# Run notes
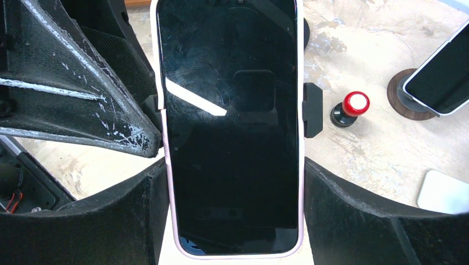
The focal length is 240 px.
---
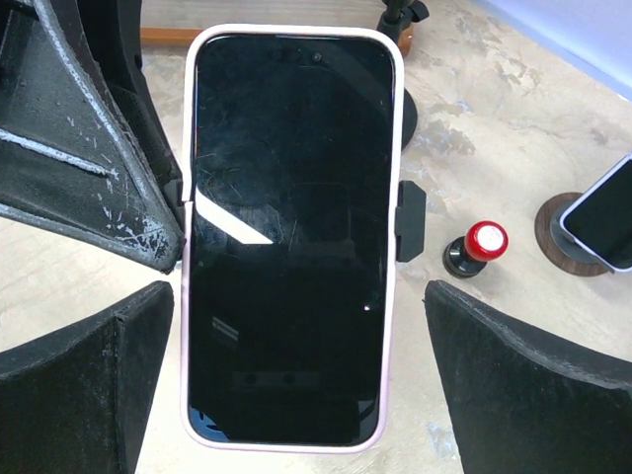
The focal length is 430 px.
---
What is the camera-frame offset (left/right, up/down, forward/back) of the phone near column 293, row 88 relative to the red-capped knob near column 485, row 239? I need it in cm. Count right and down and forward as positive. -16.4, -4.9, -23.1
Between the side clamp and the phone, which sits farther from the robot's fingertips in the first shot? side clamp
